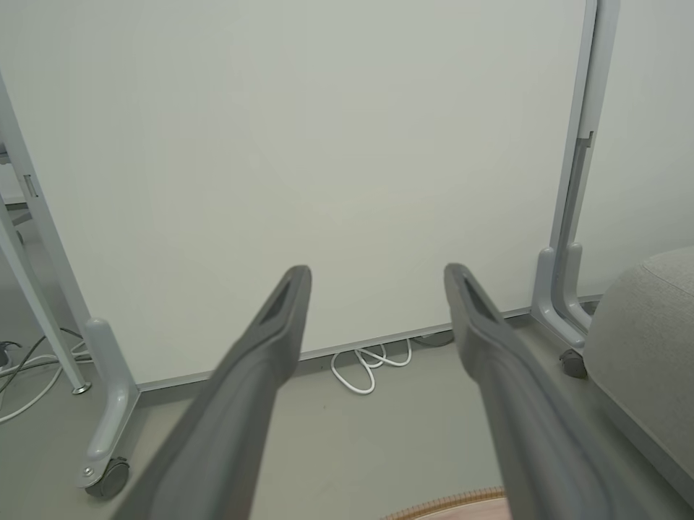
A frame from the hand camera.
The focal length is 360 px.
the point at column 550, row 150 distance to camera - 27.4 inches.
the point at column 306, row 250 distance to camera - 27.8 inches.
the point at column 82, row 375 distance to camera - 37.4 inches.
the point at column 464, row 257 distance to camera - 30.3 inches.
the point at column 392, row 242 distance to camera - 28.7 inches.
